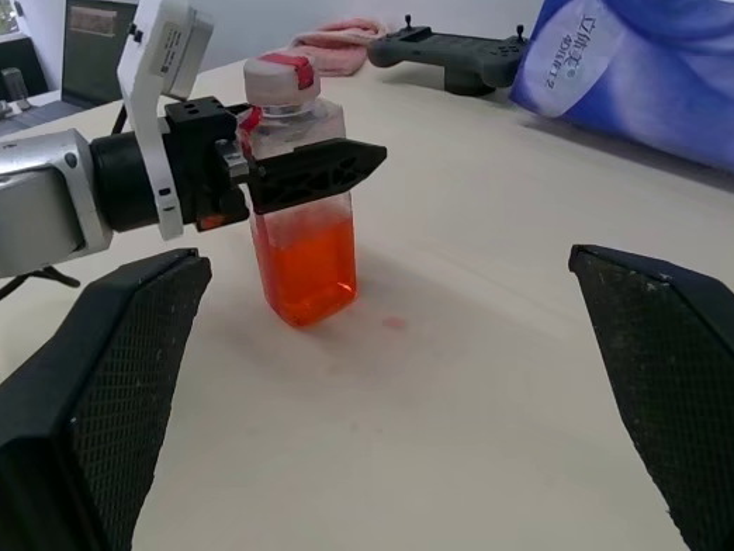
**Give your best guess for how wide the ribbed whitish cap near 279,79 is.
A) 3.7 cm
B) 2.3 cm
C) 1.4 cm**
A

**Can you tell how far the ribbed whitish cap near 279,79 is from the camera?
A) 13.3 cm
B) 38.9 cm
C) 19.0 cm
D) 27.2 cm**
D

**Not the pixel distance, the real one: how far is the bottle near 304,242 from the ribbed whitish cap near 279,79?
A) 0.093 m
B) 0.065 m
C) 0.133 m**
A

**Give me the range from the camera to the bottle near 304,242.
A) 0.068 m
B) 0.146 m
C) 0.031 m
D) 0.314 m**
D

